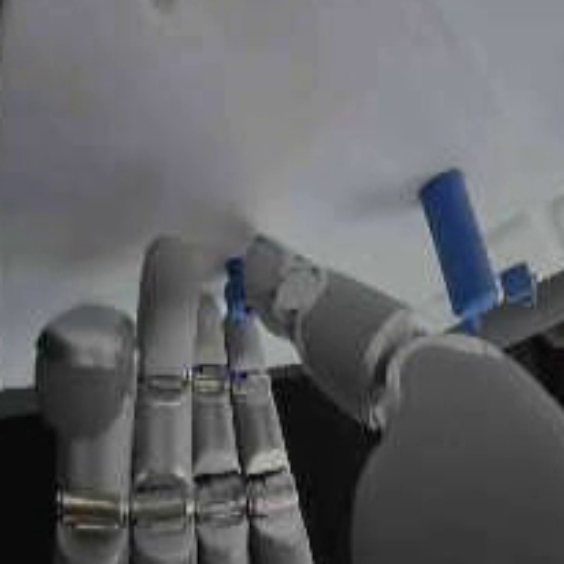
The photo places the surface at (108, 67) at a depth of 6.8cm.
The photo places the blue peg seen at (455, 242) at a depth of 10.9cm.
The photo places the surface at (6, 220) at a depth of 8.7cm.
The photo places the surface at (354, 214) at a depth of 15.0cm.
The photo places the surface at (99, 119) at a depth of 7.7cm.
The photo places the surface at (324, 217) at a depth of 14.6cm.
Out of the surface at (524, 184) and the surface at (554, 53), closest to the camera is the surface at (554, 53).
